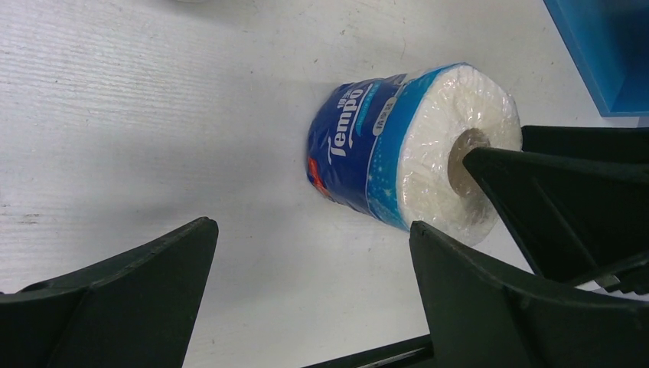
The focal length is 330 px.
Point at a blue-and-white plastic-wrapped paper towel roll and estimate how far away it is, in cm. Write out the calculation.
Pixel: (399, 124)
Endpoints: (388, 223), (437, 68)
Size in pixels = √((437 − 388)² + (223 − 68)²) = 163 px
True size ≈ 8.9 cm
Depth = focal length × true size ÷ size in pixels = 330 × 8.9 ÷ 163 = 18.0 cm
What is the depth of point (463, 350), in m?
0.092
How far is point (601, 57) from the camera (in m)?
0.450
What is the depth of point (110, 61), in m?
0.190
